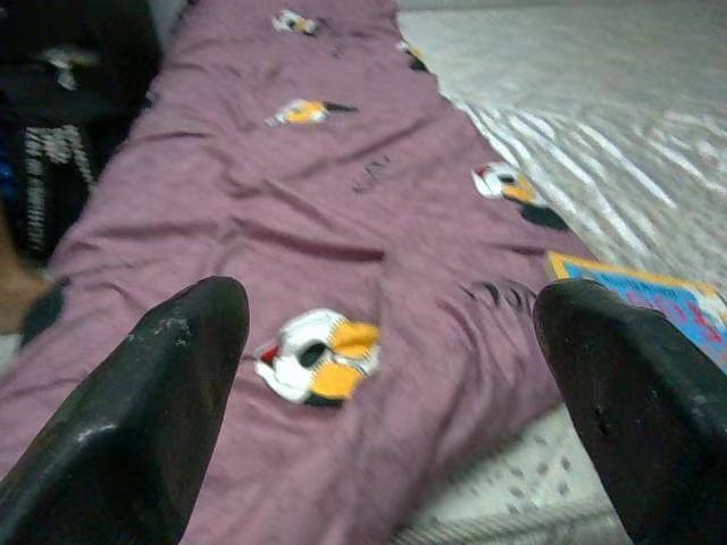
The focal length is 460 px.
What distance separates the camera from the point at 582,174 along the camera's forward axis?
569 millimetres

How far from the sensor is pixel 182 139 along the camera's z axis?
2.057 ft

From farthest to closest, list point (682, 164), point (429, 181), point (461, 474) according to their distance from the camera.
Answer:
1. point (682, 164)
2. point (429, 181)
3. point (461, 474)

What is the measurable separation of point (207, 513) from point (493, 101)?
0.723 meters

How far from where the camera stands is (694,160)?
59.3cm

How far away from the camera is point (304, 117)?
2.142ft

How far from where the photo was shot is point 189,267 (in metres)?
0.400

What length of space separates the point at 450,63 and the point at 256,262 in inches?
27.62

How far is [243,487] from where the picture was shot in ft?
0.785

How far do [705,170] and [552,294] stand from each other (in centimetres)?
62.6

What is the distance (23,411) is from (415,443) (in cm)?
25.7

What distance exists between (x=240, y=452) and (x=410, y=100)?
58.4cm

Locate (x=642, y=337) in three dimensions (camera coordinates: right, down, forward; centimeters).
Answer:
(4.0, 1.0, 6.6)

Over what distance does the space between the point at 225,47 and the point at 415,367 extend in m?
0.873

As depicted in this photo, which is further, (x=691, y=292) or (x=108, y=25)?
(x=108, y=25)

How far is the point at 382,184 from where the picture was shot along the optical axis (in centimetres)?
50.9

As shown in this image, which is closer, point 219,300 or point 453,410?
point 219,300

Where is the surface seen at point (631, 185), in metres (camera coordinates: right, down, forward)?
(0.318, -0.102, 0.548)

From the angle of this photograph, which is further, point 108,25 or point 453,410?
point 108,25

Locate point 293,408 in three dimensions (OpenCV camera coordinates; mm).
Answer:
(-45, 86, 287)

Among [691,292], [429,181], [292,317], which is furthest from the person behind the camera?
[429,181]

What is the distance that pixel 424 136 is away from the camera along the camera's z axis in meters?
0.591

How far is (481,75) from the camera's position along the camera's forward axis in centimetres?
85.7
